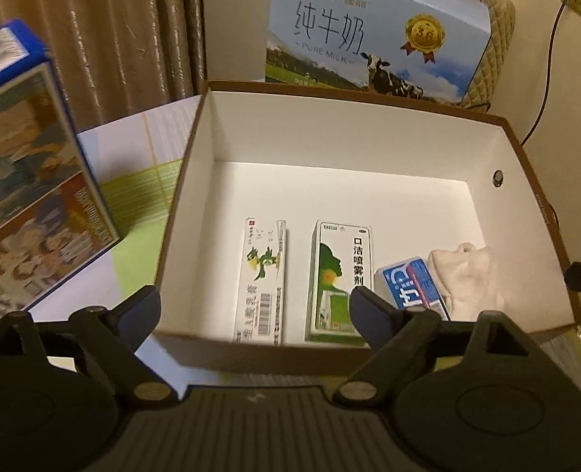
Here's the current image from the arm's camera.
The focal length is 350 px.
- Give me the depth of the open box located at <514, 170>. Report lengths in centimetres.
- 32.8 centimetres
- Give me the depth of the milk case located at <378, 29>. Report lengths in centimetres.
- 35.0 centimetres
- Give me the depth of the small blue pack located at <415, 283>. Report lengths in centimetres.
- 31.6 centimetres
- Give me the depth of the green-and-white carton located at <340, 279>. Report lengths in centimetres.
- 31.0 centimetres
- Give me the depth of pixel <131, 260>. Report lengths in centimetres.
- 32.4 centimetres
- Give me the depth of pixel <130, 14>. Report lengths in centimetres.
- 92.2 centimetres
